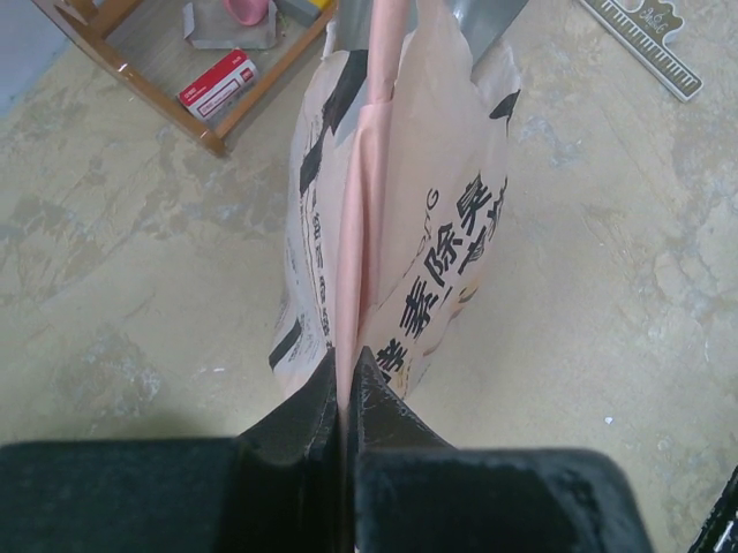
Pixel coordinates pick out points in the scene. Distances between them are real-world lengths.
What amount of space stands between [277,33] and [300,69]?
0.141 ft

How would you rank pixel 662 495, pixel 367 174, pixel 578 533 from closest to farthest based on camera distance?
pixel 578 533 < pixel 367 174 < pixel 662 495

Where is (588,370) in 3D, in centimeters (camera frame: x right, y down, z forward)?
(17.5, 7.3, 36.4)

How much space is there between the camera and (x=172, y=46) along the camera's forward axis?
1.396 ft

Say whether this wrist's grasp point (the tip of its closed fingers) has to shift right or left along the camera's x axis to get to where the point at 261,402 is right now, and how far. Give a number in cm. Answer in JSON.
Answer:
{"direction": "left", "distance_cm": 8.5}

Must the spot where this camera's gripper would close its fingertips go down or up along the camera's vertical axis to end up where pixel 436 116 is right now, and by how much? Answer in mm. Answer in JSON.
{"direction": "up", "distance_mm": 75}

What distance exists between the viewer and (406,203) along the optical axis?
5.29 inches

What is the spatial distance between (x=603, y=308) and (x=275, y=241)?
0.285m

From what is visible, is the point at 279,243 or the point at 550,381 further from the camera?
the point at 279,243

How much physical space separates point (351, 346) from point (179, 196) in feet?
1.141

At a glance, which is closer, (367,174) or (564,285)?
(367,174)

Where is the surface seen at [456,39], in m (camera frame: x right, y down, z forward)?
(0.026, -0.076, 0.140)

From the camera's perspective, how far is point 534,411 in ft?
1.181

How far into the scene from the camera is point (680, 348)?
1.195 feet

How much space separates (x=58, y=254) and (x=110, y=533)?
1.501 feet

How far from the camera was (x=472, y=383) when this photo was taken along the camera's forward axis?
0.366 m

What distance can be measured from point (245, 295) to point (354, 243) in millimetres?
293

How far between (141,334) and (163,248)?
77 millimetres

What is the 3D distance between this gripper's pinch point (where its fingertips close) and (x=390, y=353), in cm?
2.2

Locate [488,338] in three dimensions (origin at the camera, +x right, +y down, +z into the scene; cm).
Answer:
(9.4, 4.8, 37.2)

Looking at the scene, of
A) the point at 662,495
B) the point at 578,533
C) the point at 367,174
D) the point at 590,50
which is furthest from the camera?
the point at 590,50

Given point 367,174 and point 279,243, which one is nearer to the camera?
point 367,174

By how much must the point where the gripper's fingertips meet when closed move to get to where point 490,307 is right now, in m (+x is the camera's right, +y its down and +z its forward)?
(0.105, -0.003, 0.228)

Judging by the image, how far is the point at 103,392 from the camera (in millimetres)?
375

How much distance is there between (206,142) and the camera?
0.379m

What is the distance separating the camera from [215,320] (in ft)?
1.256

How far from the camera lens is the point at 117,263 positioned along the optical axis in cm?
39.5
